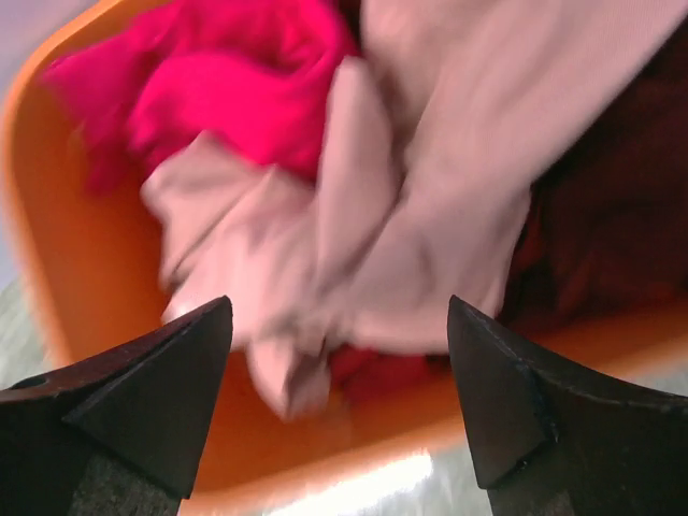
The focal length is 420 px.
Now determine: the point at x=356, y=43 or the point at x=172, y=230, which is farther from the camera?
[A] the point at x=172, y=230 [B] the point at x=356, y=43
[A] the point at x=172, y=230

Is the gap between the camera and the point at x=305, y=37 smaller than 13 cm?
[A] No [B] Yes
[A] No

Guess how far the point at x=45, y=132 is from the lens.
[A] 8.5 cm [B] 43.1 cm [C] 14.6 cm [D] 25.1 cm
[D] 25.1 cm

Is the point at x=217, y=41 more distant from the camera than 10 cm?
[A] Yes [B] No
[A] Yes

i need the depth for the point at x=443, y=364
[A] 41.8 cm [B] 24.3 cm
[B] 24.3 cm

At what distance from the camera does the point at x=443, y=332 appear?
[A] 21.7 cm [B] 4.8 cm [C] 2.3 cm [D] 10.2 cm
[A] 21.7 cm

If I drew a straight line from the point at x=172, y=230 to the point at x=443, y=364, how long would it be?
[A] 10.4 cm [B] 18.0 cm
[B] 18.0 cm

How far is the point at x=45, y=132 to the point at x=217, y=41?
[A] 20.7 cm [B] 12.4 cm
[B] 12.4 cm

